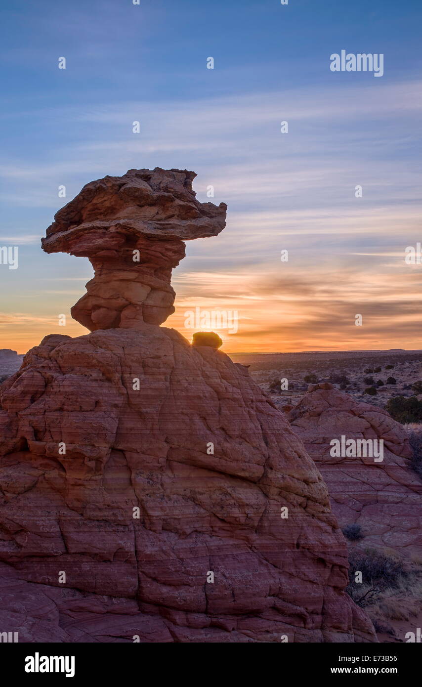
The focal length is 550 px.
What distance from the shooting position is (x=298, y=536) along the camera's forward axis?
10430 mm

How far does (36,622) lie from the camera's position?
8.05 meters

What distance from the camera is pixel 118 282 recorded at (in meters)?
11.9

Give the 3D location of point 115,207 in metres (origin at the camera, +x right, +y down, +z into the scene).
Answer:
(-2.01, -2.87, 11.65)

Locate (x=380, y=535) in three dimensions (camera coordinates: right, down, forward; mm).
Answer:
(5622, 6343, 18297)

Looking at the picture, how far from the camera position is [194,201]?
479 inches

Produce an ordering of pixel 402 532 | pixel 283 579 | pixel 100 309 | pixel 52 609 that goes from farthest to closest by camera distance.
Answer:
pixel 402 532
pixel 100 309
pixel 283 579
pixel 52 609

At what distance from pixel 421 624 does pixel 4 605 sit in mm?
10017

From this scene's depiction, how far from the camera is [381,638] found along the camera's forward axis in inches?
479

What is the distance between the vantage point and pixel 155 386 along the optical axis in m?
10.4

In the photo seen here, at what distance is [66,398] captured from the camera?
983 centimetres

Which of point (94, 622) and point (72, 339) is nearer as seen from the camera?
point (94, 622)

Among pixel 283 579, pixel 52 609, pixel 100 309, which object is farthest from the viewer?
pixel 100 309

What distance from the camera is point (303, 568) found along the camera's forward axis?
10.2 meters

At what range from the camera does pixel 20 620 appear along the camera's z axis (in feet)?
26.3

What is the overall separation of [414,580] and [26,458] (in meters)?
11.4

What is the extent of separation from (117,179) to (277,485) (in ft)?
23.0

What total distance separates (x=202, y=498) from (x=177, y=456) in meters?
0.90

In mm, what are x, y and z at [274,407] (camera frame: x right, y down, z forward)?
(1354, 1386, 11875)

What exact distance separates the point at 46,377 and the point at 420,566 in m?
12.6

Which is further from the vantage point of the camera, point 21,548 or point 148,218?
point 148,218

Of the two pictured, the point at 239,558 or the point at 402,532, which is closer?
the point at 239,558

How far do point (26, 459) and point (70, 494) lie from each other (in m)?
1.17
